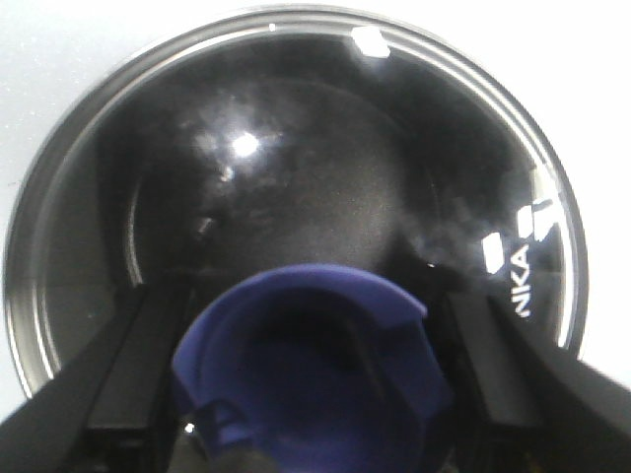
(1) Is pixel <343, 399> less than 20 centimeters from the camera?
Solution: yes
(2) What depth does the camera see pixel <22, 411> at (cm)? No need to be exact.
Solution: 7 centimeters, roughly.
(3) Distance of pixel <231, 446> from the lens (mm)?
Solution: It's about 87 millimeters away.
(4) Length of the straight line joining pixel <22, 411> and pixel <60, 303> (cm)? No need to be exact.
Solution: I get 10 centimeters.
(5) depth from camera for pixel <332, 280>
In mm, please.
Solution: 94 millimeters.
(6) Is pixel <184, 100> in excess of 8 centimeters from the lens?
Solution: yes
